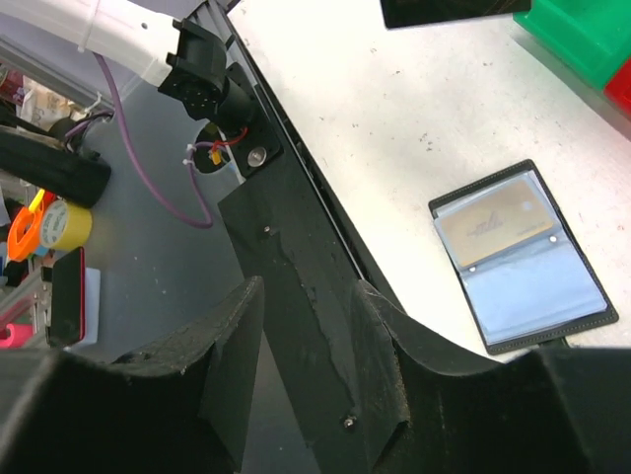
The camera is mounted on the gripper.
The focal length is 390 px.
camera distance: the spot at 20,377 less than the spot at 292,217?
Yes
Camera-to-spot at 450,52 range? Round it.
Somewhere near 17 inches.
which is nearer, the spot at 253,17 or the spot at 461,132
The spot at 461,132.
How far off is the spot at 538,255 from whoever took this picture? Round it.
Close to 13 inches.
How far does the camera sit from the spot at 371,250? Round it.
I'd estimate 17 inches.
